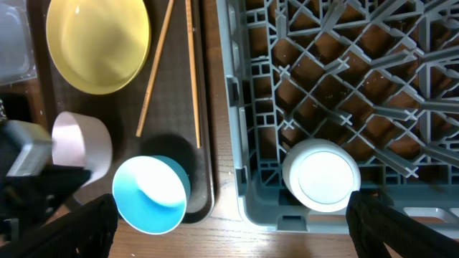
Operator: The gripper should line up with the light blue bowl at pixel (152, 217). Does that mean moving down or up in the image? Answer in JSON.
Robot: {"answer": "down"}
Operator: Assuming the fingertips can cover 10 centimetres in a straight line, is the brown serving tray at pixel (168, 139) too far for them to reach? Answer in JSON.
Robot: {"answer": true}
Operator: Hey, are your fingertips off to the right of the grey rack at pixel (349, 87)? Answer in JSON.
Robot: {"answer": false}
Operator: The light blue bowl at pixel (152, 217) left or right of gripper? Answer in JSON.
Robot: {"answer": "left"}
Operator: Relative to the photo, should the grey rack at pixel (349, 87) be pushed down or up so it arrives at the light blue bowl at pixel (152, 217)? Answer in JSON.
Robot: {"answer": "down"}
